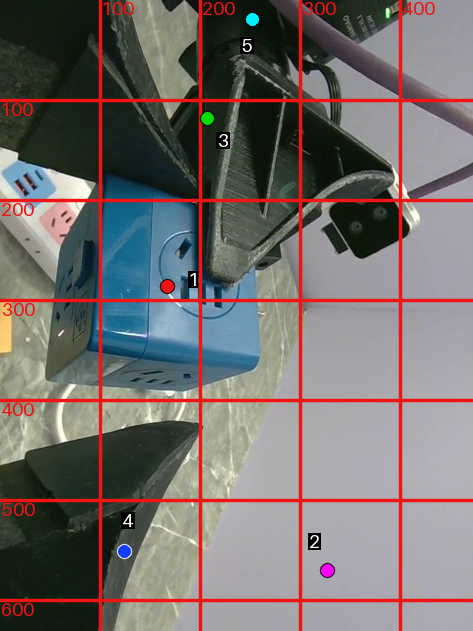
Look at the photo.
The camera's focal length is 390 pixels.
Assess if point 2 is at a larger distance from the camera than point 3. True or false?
true
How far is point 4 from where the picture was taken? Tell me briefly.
Seen from the camera, point 4 lies at a depth of 0.077 m.
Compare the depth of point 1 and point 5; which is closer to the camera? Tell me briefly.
Of the two, point 1 and point 5, the one nearest the camera is point 1.
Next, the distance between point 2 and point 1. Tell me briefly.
Point 1 lies at a distance from point 2 of about 0.565 m.
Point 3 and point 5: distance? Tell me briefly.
Measured in 3D, the distance from point 3 to point 5 is 0.110 m.
